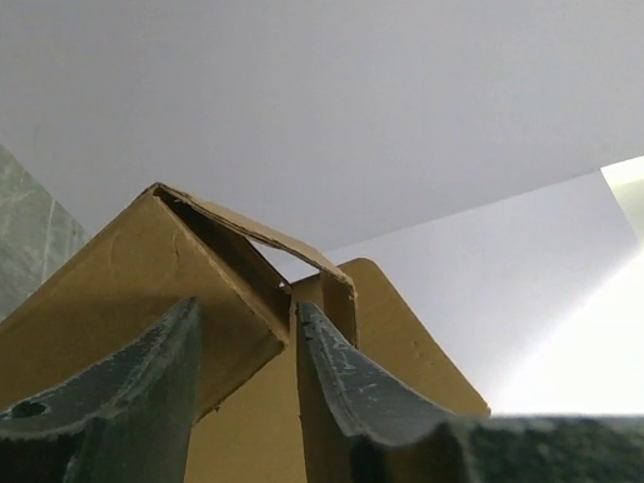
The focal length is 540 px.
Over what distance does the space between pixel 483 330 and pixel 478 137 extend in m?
0.33

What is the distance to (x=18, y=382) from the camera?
149 millimetres

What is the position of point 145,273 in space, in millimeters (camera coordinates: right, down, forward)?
(-52, 9, 153)

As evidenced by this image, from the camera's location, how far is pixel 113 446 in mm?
58

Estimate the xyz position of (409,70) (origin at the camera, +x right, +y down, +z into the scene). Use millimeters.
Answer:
(105, -208, 672)

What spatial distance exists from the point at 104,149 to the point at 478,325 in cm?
66.2

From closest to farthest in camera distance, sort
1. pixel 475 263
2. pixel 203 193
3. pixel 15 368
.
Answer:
pixel 15 368 → pixel 203 193 → pixel 475 263

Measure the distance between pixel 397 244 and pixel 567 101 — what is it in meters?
0.36

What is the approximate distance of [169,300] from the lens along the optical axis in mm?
153

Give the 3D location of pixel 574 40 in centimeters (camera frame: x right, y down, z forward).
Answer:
(31.6, -25.2, 71.0)

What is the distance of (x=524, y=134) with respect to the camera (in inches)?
34.39

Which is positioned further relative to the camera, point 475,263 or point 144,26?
point 475,263

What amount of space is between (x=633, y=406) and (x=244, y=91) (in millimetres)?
751

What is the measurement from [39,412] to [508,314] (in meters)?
0.95

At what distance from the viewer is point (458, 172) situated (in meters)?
0.92

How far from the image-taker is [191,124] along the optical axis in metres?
0.64

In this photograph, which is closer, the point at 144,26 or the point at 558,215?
the point at 144,26

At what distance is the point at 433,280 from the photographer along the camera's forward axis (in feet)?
3.22

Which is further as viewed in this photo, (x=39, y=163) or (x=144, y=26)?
(x=39, y=163)

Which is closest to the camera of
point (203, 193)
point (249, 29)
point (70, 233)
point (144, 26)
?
point (144, 26)

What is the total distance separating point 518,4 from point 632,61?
0.849ft

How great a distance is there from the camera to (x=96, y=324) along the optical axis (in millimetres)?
152

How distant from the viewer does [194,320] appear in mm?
127
